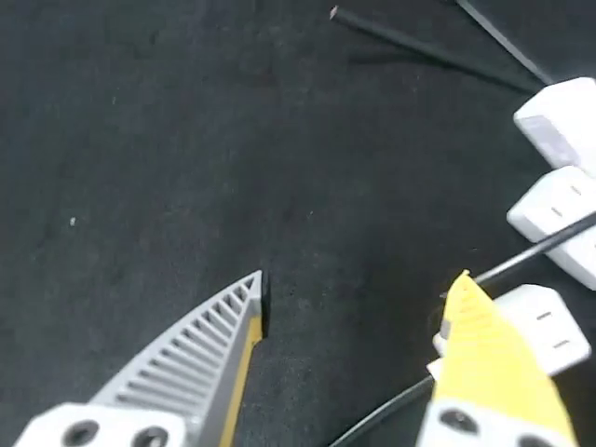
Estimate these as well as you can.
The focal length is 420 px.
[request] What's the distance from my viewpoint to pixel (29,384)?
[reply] ~189 mm
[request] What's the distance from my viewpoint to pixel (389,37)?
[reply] ~205 mm
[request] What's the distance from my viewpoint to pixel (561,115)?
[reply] ~171 mm
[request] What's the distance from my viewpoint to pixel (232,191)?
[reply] ~198 mm
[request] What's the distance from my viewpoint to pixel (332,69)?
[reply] ~204 mm
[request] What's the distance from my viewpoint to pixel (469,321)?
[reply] ~101 mm
